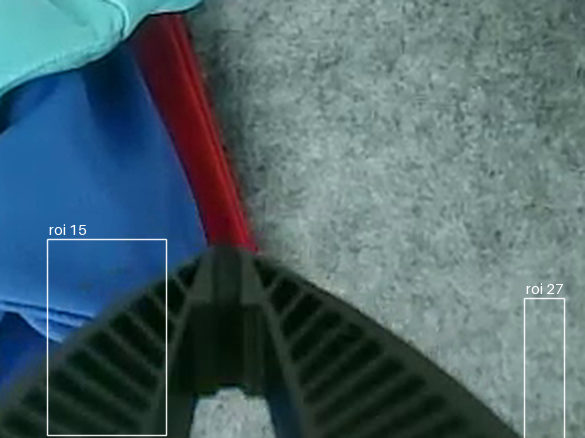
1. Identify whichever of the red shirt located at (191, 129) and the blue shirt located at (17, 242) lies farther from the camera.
red shirt
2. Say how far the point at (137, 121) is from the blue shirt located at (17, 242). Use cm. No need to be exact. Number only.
5
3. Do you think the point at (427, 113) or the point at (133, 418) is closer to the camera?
point at (133, 418)
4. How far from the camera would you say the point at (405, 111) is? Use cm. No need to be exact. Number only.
25
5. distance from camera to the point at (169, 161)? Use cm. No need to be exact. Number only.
23
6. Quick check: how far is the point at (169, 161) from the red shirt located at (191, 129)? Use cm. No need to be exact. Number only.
3
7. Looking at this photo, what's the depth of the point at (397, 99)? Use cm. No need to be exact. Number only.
25
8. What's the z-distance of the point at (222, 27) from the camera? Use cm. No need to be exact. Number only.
25
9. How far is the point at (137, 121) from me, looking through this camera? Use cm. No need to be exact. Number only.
22
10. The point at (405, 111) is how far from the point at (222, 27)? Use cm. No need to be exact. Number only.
6
